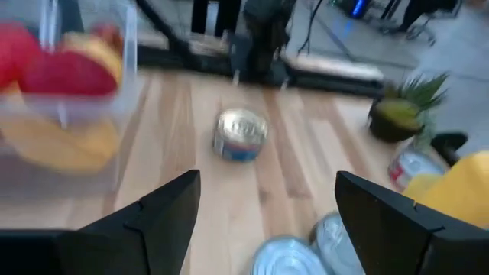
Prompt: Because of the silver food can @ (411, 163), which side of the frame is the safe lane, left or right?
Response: Left.

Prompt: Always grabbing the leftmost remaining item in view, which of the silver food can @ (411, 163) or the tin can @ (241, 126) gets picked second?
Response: The silver food can.

